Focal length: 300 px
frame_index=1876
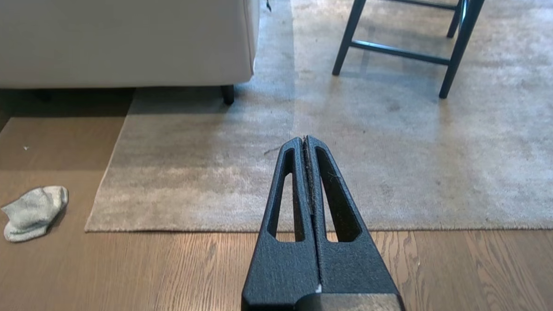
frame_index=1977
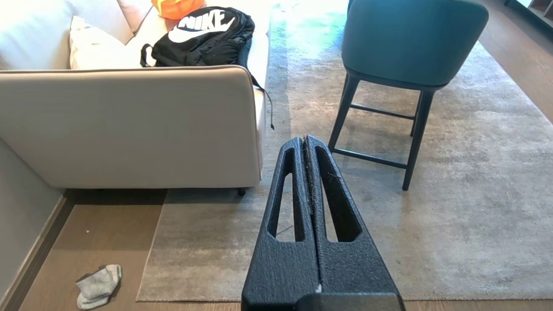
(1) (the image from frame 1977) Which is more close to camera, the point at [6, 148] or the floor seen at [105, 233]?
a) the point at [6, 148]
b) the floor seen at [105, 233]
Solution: a)
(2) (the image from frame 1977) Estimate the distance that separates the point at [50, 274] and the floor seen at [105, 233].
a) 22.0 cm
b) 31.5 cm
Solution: a)
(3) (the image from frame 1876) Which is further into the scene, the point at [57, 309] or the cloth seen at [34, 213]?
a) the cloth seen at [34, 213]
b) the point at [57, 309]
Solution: a)
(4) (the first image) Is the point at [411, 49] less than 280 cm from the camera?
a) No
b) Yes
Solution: b)
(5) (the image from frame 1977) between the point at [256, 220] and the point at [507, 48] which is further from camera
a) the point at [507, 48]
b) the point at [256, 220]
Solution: a)
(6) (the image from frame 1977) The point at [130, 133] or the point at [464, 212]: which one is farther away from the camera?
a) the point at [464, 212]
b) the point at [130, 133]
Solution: a)
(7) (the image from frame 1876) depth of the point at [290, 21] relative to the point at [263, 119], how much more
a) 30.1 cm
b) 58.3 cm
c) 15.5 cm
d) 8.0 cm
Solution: a)
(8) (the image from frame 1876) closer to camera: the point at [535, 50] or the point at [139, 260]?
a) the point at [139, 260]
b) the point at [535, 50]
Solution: a)
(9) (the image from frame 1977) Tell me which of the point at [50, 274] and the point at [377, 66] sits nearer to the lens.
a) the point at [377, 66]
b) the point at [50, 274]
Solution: a)
